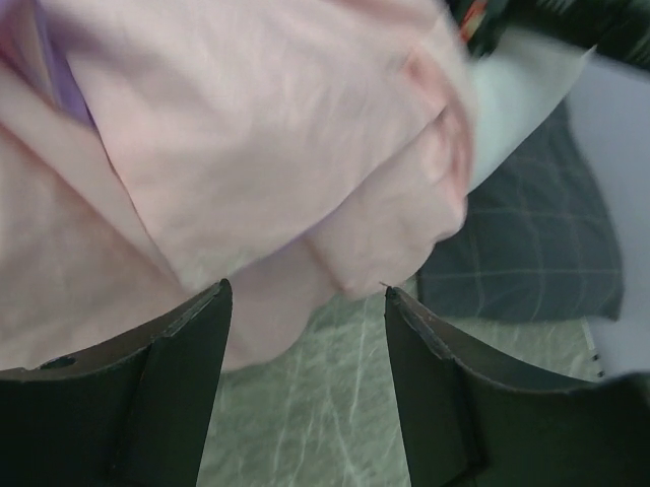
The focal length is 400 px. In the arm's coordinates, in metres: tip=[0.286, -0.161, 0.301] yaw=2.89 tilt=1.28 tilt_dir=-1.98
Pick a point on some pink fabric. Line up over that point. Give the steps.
Pink fabric: at (282, 151)
Where the gripper would land: (240, 324)
Error right in the picture ≈ -0.019 m, ignoring height (the point only appears right of the landing spot because of the viewpoint)
Error up in the picture ≈ 0.047 m
Picture right, in the arm's axes = (cos(yaw), sin(yaw)) = (cos(2.89), sin(2.89)) = (-0.969, 0.249)
Picture up, in the arm's axes = (-sin(yaw), cos(yaw)) = (-0.249, -0.969)
Move = error right × picture right + error up × picture up = -0.019 × (-0.969, 0.249) + 0.047 × (-0.249, -0.969) = (0.007, -0.050) m
New position = tip + move = (0.286, -0.161) + (0.007, -0.050) = (0.293, -0.211) m
Distance to move = √(0.007² + (-0.050)²) = 0.050 m
Lined up to begin with (within 0.02 m)? 0.050 ≥ 0.02, so no
